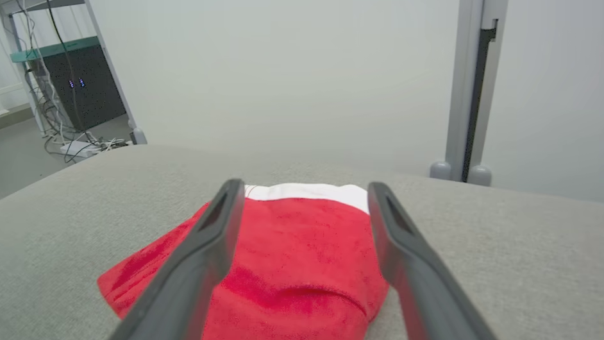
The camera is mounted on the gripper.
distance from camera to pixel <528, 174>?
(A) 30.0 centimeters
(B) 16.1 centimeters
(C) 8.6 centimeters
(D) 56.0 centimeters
D

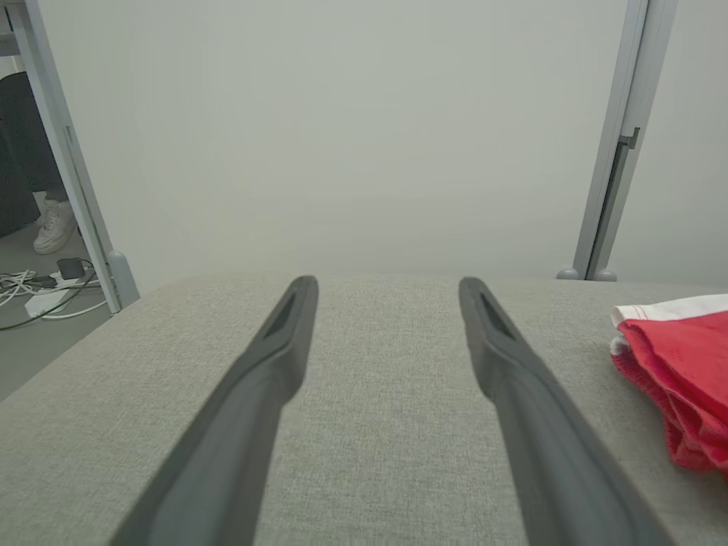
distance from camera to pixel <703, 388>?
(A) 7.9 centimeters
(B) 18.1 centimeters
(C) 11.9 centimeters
B

